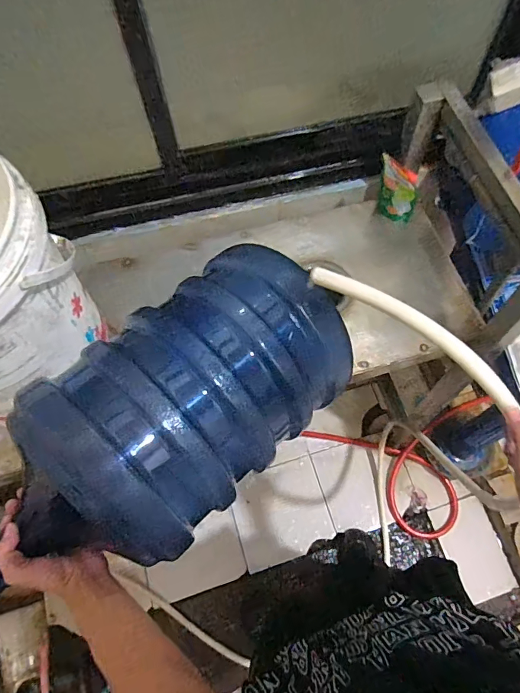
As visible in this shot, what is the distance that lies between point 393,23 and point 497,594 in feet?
5.15

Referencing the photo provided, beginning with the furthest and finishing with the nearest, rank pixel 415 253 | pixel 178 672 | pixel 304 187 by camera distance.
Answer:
pixel 304 187
pixel 415 253
pixel 178 672

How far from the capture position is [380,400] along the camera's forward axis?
1.46 m

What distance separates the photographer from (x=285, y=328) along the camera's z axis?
50.9cm

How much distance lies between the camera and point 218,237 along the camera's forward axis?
912 mm

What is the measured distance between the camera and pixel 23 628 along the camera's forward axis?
52.79 inches

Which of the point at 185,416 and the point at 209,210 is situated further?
the point at 209,210

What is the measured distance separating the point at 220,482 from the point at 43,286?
34.3 cm

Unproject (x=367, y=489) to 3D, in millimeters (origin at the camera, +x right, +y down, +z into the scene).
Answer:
(360, 479, 1361)

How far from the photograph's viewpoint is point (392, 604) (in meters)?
0.41

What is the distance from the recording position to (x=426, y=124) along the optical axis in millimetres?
803

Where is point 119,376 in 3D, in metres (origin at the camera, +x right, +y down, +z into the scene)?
(-0.144, 0.033, 0.457)

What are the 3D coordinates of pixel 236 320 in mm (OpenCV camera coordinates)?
(-25, -27, 491)

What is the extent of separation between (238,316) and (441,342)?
0.726 ft

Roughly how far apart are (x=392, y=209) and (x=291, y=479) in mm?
884

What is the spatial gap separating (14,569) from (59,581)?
0.148ft

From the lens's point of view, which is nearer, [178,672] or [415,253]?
[178,672]

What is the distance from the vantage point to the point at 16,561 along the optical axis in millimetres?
446

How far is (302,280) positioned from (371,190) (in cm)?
58.3

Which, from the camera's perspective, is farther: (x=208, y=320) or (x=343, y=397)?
(x=343, y=397)

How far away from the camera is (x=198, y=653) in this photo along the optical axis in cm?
115.8

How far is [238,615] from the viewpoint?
1218mm

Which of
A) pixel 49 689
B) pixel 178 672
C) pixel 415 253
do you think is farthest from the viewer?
pixel 49 689
